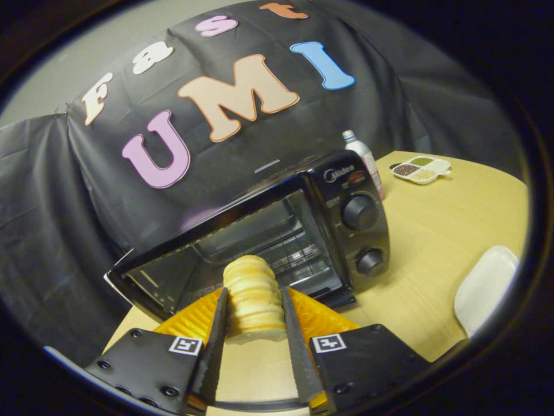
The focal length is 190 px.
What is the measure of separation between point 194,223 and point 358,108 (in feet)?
2.345

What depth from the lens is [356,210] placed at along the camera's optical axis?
0.543ft

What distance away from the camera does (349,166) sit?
0.523ft

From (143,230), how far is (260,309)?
0.878 m

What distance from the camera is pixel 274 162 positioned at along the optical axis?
62.8cm

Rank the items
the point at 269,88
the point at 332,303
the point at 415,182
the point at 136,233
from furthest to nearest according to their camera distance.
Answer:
the point at 136,233, the point at 269,88, the point at 415,182, the point at 332,303

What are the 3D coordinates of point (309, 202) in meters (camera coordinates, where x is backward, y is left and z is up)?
(-0.173, -0.030, 0.006)

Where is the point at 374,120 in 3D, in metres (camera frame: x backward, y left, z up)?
(-0.590, -0.388, 0.390)

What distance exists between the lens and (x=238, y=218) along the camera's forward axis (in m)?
0.166

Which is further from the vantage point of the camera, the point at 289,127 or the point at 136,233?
the point at 136,233

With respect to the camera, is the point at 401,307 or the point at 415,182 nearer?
the point at 401,307

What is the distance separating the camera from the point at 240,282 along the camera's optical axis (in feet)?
0.418

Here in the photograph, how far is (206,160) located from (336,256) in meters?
0.575

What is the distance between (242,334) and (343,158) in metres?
0.174

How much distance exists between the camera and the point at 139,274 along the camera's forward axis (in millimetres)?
195

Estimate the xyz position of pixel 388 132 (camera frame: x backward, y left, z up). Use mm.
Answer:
(-614, -461, 355)

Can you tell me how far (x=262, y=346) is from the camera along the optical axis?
200mm

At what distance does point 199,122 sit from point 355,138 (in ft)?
1.635

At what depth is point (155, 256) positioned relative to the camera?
167 millimetres

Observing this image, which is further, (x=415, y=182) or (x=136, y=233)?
(x=136, y=233)

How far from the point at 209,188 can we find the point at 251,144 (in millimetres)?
239

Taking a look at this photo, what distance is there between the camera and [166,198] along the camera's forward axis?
2.186 ft

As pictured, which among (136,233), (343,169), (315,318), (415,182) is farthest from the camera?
(136,233)
